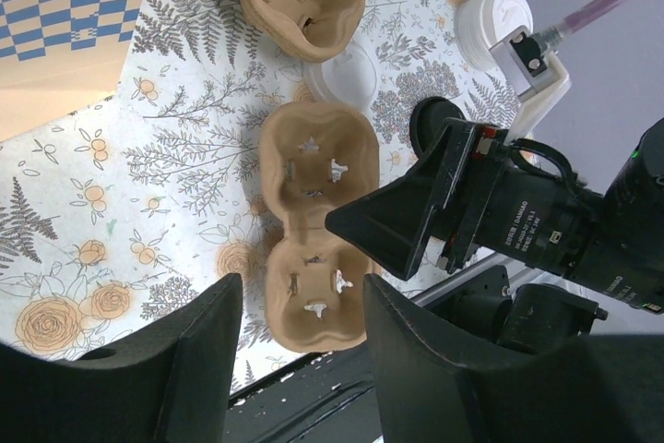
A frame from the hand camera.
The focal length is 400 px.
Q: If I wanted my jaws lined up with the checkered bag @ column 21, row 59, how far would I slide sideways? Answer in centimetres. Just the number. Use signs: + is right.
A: -13.0
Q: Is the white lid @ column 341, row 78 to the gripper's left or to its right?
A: right
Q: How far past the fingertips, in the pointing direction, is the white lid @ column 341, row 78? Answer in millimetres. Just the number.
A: 290
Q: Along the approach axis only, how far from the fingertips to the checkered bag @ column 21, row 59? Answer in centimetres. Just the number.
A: 9.2
